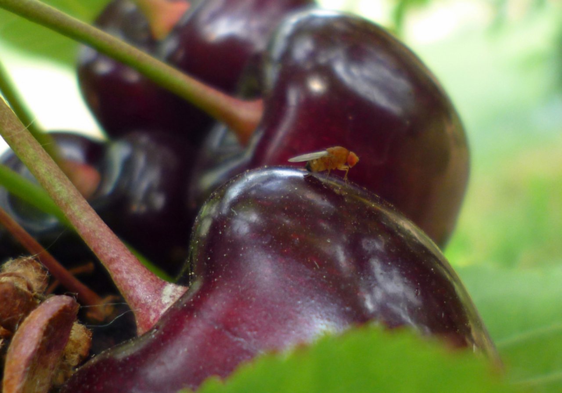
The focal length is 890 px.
Input: Find the distance between the dark red cherry seen at 356,118 and the camera.
Output: Around 6.7 cm
Input: depth from camera for the small fruit fly seen at 328,160
Output: Around 5.8 cm
Input: What's the 3D distance the small fruit fly seen at 328,160 to the dark red cherry seen at 356,118?
Output: Around 1.0 cm
Input: how far away is point 394,116 from the camera in this shot
Output: Around 6.8 cm
